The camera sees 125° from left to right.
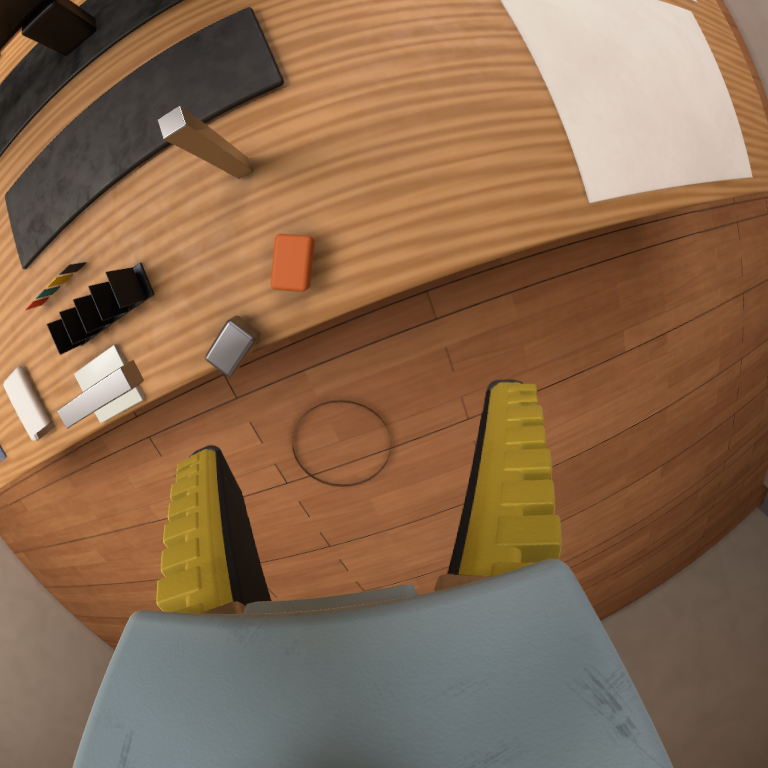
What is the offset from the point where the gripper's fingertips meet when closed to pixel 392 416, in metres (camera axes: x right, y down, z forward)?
(0.048, 0.115, 1.372)

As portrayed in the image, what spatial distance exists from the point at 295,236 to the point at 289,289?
0.275 ft

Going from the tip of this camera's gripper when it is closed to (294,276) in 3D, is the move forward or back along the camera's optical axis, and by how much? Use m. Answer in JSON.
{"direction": "forward", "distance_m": 0.378}

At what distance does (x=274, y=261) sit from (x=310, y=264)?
58mm

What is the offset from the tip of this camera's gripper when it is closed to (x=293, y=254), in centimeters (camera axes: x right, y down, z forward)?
(-12.7, -22.3, 36.5)

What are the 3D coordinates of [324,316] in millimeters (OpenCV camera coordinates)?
(-102, -116, 592)

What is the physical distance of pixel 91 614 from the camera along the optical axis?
2.139 meters

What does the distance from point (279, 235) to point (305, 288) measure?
0.309ft

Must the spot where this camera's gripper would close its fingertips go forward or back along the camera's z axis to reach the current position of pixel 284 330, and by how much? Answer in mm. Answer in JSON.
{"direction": "forward", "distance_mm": 457}

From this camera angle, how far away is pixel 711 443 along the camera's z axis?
181.6 centimetres

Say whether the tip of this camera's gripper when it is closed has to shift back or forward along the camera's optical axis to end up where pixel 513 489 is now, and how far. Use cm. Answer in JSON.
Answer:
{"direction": "back", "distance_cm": 6.4}

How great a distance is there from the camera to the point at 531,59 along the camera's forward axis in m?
0.425

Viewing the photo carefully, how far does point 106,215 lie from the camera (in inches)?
18.78

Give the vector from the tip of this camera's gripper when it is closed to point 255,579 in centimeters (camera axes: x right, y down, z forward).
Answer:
(-2.4, 2.9, -5.5)

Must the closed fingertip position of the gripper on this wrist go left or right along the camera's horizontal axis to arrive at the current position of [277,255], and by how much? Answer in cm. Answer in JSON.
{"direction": "left", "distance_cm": 15.2}

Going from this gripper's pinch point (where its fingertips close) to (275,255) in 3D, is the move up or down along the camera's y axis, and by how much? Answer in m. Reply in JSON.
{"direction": "up", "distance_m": 0.223}

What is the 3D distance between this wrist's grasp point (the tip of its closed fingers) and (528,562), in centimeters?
9.1

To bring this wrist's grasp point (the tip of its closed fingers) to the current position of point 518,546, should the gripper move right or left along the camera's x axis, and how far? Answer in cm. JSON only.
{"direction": "right", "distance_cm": 3.7}

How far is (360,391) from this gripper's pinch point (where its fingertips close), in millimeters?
1322

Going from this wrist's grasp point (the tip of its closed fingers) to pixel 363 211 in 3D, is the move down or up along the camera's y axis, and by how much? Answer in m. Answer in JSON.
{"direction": "up", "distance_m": 0.308}
